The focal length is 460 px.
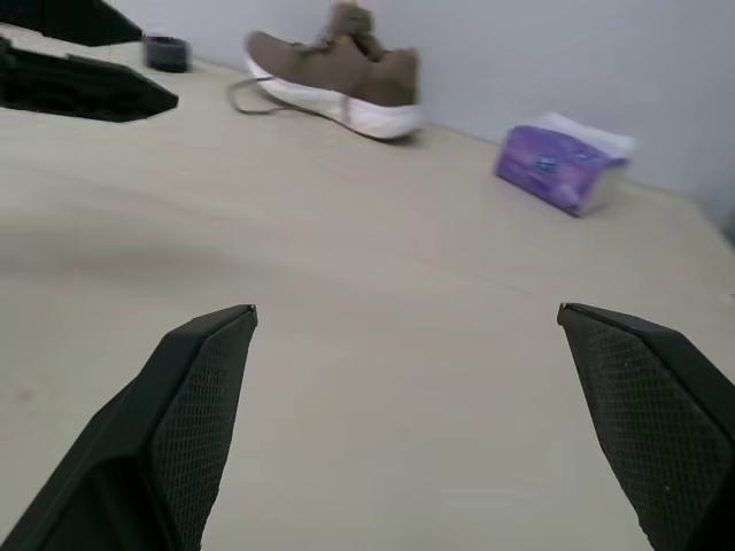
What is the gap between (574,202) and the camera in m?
0.543

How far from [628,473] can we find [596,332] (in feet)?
0.084

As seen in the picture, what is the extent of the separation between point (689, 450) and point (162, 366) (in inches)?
3.06

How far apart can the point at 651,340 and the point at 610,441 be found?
0.072ft

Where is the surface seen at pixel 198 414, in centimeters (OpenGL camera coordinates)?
(-2.6, -2.2, -7.1)

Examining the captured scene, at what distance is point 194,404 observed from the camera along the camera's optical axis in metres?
0.070

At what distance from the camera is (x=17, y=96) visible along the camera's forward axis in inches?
8.56

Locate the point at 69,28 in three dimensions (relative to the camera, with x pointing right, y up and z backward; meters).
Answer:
(-0.140, 0.118, -0.214)

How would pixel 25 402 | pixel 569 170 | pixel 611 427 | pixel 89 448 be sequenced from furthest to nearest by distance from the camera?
pixel 569 170
pixel 25 402
pixel 611 427
pixel 89 448

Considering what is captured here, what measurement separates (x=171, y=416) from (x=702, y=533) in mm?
75

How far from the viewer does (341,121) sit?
0.627 m

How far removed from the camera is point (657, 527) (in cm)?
7.0

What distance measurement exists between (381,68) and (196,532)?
0.612 m

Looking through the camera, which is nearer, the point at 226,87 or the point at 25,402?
the point at 25,402

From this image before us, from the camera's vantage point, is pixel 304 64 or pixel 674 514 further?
pixel 304 64

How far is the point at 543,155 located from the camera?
0.559 m

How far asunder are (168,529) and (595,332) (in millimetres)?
81

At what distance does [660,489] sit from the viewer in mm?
69

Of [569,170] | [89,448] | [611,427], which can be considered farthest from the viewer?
[569,170]

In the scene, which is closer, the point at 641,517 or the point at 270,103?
the point at 641,517

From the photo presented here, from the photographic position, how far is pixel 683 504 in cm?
6.4

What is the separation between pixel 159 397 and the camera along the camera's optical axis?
0.063 metres

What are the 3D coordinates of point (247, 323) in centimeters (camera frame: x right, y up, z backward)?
(-2.5, -1.0, -9.9)
